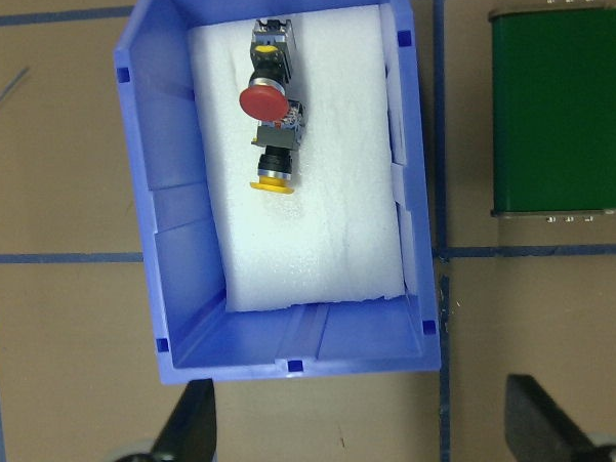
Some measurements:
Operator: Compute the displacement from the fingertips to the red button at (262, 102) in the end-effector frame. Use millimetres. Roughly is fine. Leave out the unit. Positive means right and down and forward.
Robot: (-58, -123, 226)
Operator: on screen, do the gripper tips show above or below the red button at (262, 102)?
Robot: below
